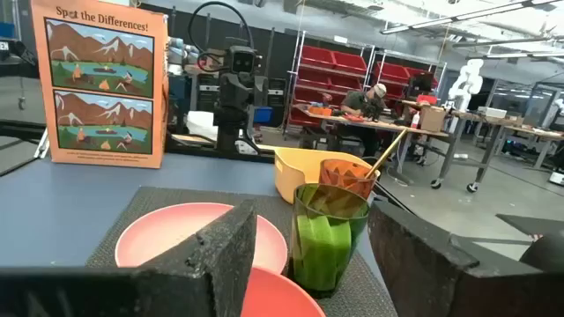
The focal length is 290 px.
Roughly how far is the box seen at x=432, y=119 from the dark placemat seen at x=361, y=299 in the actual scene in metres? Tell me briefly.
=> Best guess: 3.39 metres.
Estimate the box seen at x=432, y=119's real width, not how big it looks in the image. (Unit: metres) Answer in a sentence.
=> I'd estimate 0.25 metres.
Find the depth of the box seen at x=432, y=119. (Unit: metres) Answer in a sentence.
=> The camera is 3.24 metres from the box seen at x=432, y=119.
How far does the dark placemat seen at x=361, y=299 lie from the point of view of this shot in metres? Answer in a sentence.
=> It's roughly 0.33 metres from the lens.
